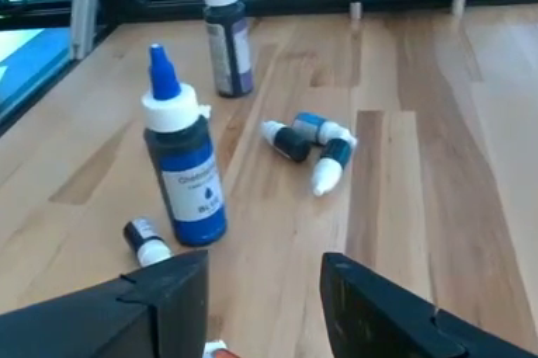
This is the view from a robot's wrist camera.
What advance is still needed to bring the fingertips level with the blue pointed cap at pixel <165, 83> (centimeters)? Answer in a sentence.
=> Ignoring sideways offset, the blue pointed cap at pixel <165, 83> is ahead of the fingertips along the approach axis by 12.6 cm.
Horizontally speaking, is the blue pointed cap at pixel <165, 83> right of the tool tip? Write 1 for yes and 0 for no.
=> 0
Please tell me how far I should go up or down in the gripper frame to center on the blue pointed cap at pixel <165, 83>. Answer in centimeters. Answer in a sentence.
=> The up/down offset of the blue pointed cap at pixel <165, 83> from the tool axis, in the gripper's own frame, is 2.8 cm up.
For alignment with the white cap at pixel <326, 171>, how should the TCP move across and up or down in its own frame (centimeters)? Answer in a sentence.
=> To line the gripper up with the white cap at pixel <326, 171> in its own frame, it should move 5.2 cm right and 3.5 cm down.
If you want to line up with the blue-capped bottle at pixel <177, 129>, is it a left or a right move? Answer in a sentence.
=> In the photo, the blue-capped bottle at pixel <177, 129> is found to the left of the gripper.
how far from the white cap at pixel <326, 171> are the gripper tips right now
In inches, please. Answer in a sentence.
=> The gap between the jaw tips and the white cap at pixel <326, 171> is about 7.6 in.
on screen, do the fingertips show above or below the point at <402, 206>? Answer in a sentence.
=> In the picture, the fingertips are below the point at <402, 206>.
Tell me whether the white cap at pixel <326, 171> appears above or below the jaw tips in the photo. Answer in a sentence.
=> The white cap at pixel <326, 171> appears above the jaw tips in the photo.
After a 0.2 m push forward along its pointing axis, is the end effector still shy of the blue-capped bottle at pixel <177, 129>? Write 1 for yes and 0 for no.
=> 0
